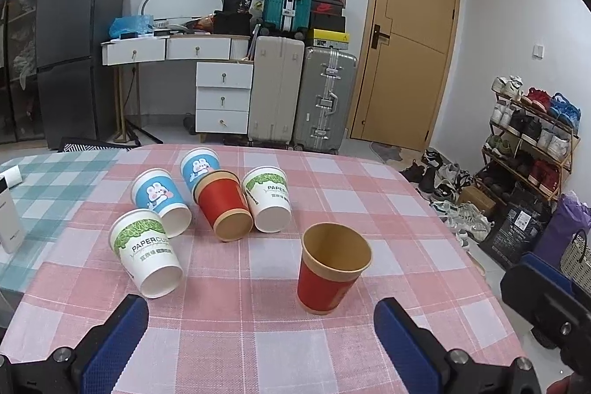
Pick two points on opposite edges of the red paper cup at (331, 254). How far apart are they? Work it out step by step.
True size ≈ 10.2 cm
Edges: (298, 298), (351, 229)
Apparent size = √((351 - 298)² + (298 - 229)²) = 87 px
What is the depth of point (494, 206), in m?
1.440
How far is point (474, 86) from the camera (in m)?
1.846
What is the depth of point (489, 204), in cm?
148.9
